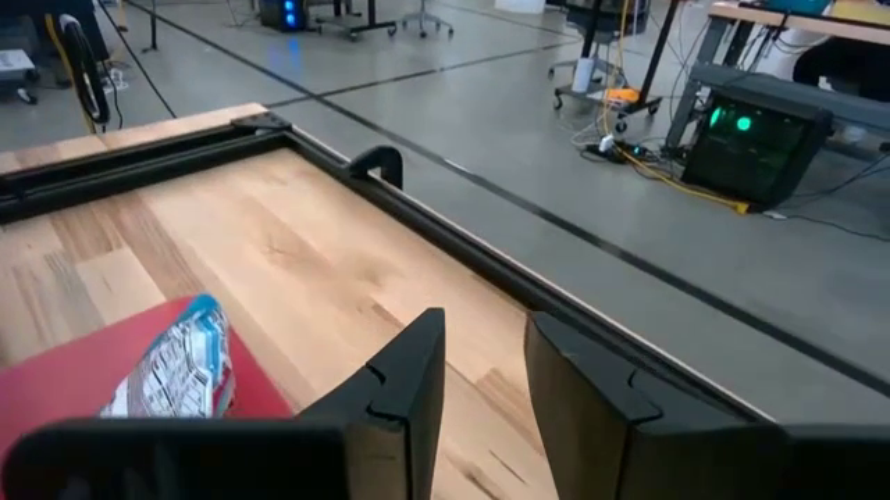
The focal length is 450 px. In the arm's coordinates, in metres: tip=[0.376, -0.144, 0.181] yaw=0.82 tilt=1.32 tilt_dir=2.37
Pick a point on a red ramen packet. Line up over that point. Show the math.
Red ramen packet: at (177, 384)
Going straight down, the gripper lands: below the picture
Gap right in the picture ≈ -0.136 m
Gap up in the picture ≈ 0.064 m
Picture right, in the arm's axes = (cos(yaw), sin(yaw)) = (cos(0.82), sin(0.82)) = (0.682, 0.731)
Picture up, in the arm's axes = (-sin(yaw), cos(yaw)) = (-0.731, 0.682)
Move = gap right · picture right + gap up · picture up = -0.136 · (0.682, 0.731) + 0.064 · (-0.731, 0.682) = (-0.140, -0.056) m
New position = tip + move = (0.376, -0.144) + (-0.140, -0.056) = (0.236, -0.200) m
Length of the move = √((-0.140)² + (-0.056)²) = 0.151 m
Lined up already (within 0.02 m)? 0.151 ≥ 0.02, so no
